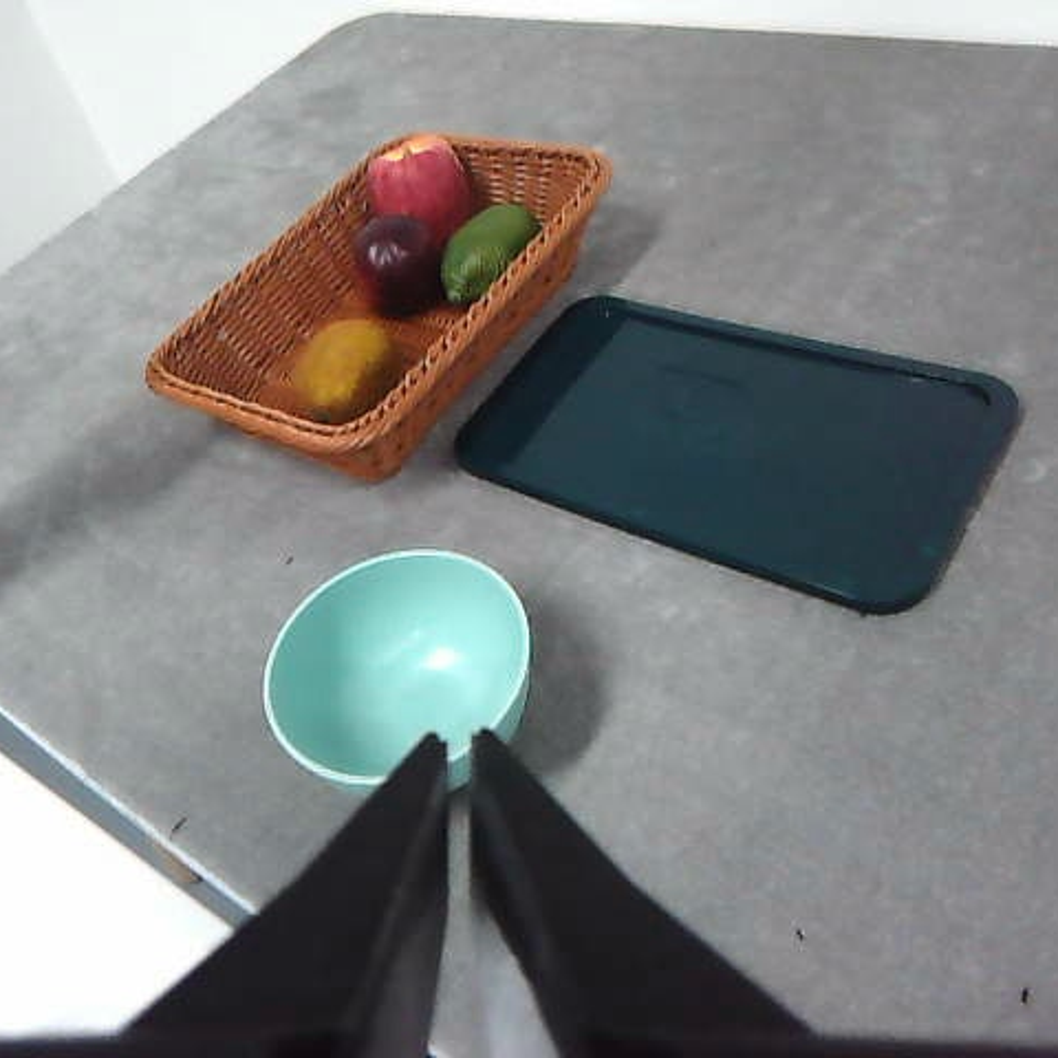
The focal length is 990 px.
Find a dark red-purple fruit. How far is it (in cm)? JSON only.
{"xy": [391, 258], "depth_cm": 63.2}
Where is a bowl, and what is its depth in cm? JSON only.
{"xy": [391, 651], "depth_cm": 47.3}
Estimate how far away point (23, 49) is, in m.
1.433
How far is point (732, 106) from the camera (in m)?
0.770
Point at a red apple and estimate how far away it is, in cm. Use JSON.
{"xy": [422, 175], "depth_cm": 66.4}
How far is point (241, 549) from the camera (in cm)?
57.6
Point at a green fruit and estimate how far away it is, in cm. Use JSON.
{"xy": [490, 250], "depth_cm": 61.5}
